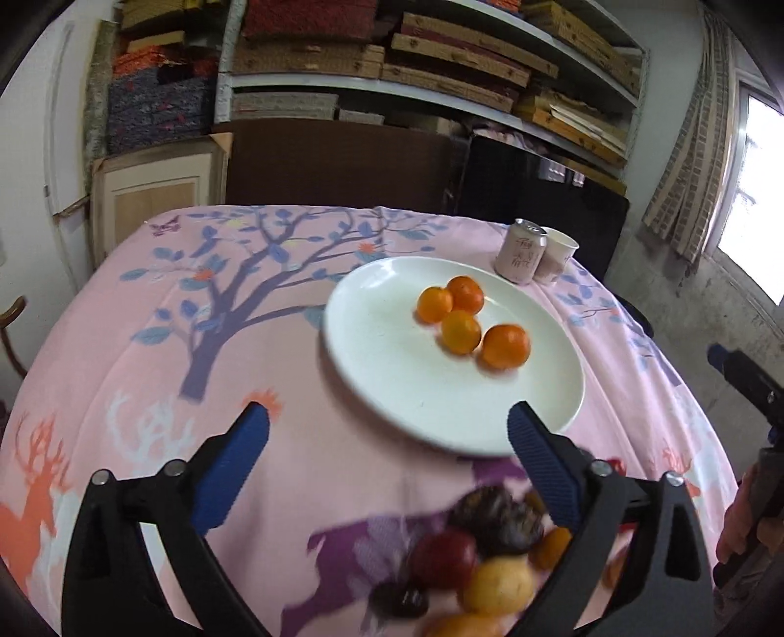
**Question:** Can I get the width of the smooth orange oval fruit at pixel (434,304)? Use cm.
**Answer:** 3.5 cm.

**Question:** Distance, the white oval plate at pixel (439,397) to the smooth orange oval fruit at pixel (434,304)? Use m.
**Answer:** 0.094 m.

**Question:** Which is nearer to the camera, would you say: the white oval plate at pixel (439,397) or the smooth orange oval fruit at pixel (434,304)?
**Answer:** The white oval plate.

